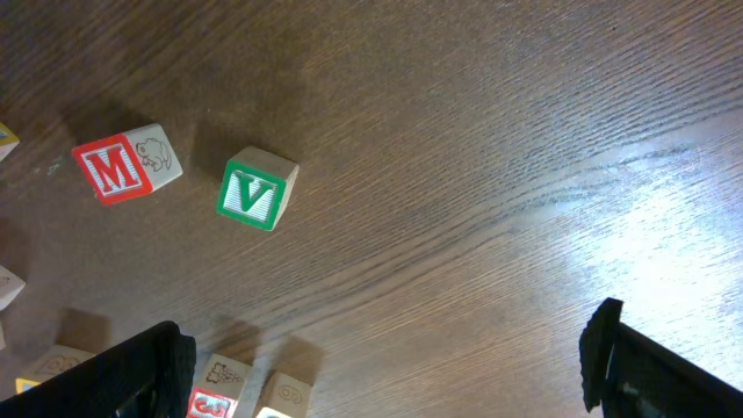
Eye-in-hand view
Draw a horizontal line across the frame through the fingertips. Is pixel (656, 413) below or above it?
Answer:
In the frame, pixel (656, 413) is below the fingertips.
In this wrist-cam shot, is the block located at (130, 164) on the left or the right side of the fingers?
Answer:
Left, that's it.
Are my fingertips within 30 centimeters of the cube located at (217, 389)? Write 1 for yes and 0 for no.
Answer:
1
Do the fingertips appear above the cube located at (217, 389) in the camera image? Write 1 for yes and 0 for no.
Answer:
1.
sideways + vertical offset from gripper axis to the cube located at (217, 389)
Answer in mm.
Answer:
Move 99 millimeters left and 138 millimeters down.
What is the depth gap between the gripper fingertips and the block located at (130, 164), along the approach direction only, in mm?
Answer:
97 millimeters or so.
